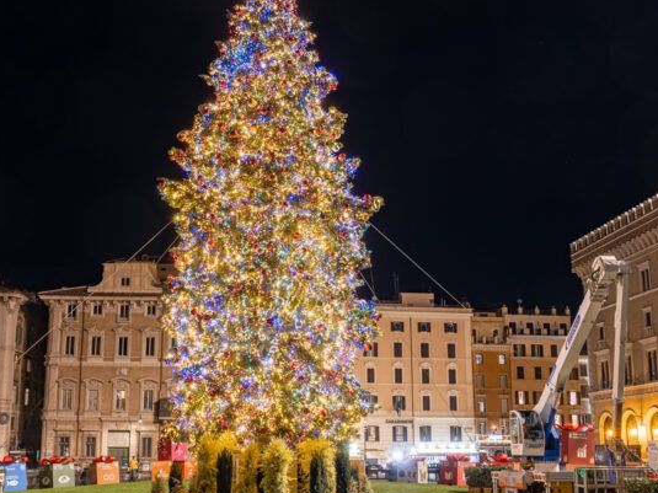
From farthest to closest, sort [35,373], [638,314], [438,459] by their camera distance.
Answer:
[35,373]
[638,314]
[438,459]

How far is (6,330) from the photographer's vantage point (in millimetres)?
67039

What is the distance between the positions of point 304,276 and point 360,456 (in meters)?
7.82

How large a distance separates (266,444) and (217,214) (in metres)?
6.34

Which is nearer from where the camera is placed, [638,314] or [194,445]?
[194,445]

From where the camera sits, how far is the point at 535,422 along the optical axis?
25.5 m

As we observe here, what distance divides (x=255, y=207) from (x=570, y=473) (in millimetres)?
11544

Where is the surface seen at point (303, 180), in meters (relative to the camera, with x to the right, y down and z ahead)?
(-0.74, -1.83, 21.79)

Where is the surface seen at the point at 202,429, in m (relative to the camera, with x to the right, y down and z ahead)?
(-3.37, 4.86, 20.41)

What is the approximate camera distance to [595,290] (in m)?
25.7

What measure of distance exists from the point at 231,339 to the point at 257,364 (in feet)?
3.11

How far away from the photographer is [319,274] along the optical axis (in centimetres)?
2133

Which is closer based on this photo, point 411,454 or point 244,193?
point 244,193

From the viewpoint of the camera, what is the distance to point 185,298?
21187 mm

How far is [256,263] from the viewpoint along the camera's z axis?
21012 millimetres

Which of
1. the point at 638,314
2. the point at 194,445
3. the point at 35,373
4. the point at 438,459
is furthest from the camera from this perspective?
the point at 35,373

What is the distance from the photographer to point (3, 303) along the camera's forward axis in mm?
67502

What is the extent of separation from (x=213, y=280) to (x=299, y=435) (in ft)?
15.6

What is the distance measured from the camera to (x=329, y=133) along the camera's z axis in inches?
906

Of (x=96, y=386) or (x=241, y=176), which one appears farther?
(x=96, y=386)

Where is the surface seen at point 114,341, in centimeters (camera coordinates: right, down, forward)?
(-1899, 837, 6808)

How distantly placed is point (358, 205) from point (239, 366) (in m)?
6.04

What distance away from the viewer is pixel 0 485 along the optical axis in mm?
21417
